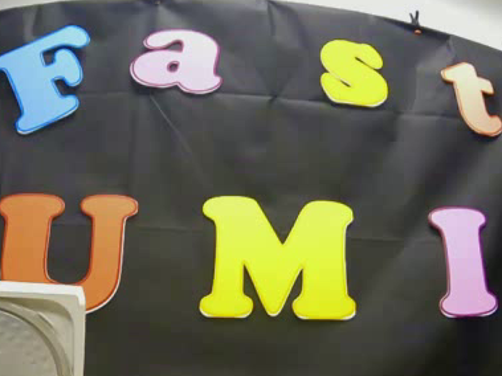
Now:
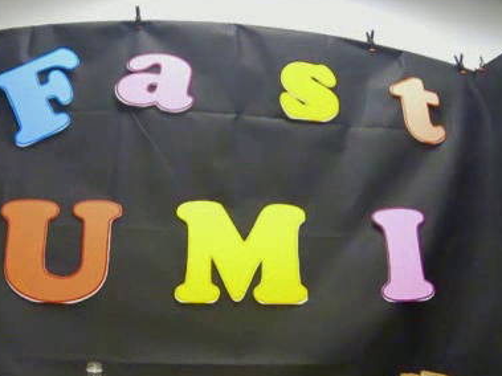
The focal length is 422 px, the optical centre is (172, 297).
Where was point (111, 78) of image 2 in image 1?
[126, 57]
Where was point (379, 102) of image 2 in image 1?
[431, 88]
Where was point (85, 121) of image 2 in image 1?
[96, 104]
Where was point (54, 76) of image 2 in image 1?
[62, 55]
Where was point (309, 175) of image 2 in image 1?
[356, 168]
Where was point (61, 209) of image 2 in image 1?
[67, 205]
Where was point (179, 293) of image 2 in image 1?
[205, 304]
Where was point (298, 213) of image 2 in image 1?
[345, 212]
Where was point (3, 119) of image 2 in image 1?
[3, 104]
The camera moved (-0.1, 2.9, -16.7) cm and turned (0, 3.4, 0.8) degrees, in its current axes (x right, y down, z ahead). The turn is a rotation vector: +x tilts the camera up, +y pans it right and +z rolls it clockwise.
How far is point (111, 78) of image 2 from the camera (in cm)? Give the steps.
In image 1: (126, 57)
Lens distortion: too large to triangulate
Depth by eye: about 109.5 cm
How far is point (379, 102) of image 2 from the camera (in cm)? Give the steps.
In image 1: (431, 88)
Lens distortion: too large to triangulate
Depth by eye: about 104.6 cm
